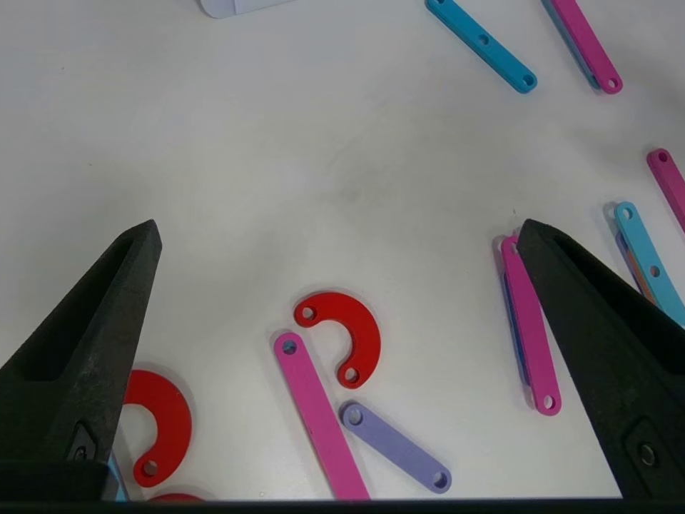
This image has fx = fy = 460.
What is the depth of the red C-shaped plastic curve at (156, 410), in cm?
27.2
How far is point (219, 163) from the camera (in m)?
0.328
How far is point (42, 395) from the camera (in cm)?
7.1
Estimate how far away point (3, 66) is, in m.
0.318
